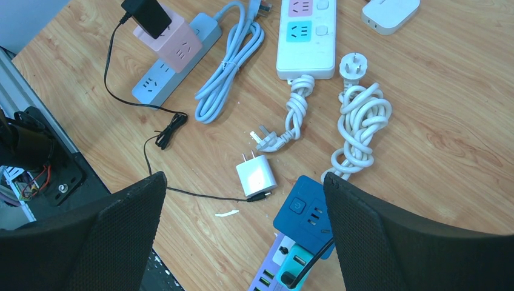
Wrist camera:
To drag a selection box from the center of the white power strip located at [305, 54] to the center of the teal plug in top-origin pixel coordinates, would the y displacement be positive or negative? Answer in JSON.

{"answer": "positive"}

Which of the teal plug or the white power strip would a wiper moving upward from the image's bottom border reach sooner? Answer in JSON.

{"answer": "the teal plug"}

